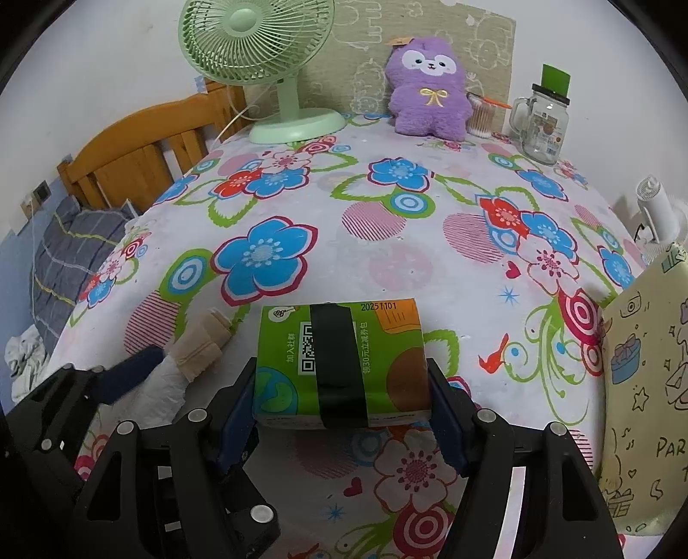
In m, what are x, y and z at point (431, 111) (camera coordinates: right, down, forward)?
(0.137, -0.281, 0.319)

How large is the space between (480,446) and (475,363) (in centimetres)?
8.0

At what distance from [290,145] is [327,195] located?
17.4cm

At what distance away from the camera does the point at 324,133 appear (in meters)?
0.366

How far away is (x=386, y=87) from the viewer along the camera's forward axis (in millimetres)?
403

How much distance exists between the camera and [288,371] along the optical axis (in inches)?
3.95

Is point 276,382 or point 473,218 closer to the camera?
point 276,382

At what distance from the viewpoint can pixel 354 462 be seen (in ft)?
0.355

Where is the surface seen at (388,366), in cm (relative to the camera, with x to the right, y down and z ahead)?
(1.8, 2.8, 10.0)

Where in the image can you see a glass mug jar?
[542,125]

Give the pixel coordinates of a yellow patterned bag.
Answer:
[649, 387]

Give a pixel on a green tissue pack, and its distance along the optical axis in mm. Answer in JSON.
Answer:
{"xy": [340, 363], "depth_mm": 102}

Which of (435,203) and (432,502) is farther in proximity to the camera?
(435,203)

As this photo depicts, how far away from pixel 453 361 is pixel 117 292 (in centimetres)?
28.4

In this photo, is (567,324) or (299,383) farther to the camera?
(567,324)

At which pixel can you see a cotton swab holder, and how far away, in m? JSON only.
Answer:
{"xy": [480, 116], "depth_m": 0.348}

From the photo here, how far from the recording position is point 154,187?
615 mm

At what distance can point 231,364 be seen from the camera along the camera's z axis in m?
0.143

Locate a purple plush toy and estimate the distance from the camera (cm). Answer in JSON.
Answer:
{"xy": [430, 90], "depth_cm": 30.2}

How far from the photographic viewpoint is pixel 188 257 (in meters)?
0.203

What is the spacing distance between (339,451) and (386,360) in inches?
2.11

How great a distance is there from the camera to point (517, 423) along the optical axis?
109 mm

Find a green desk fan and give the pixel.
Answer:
[262,56]
